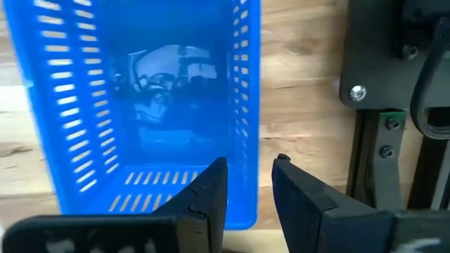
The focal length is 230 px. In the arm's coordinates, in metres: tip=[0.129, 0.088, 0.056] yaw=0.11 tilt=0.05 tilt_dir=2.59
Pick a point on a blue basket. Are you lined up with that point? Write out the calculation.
Blue basket: at (147, 105)
Where the gripper would land: (248, 150)
Error right in the image ≈ -0.074 m
Error up in the image ≈ 0.012 m
Image right, in the arm's axes = (cos(yaw), sin(yaw)) = (cos(0.11), sin(0.11)) = (0.994, 0.110)
Image up, in the arm's axes = (-sin(yaw), cos(yaw)) = (-0.110, 0.994)
Move = error right × image right + error up × image up = -0.074 × (0.994, 0.110) + 0.012 × (-0.110, 0.994) = (-0.075, 0.004) m
Target = tip + move = (0.129, 0.088) + (-0.075, 0.004) = (0.054, 0.092) m
Length of the move = √((-0.075)² + 0.004²) = 0.075 m
Lined up (within 0.02 m)? 0.075 ≥ 0.02, so no
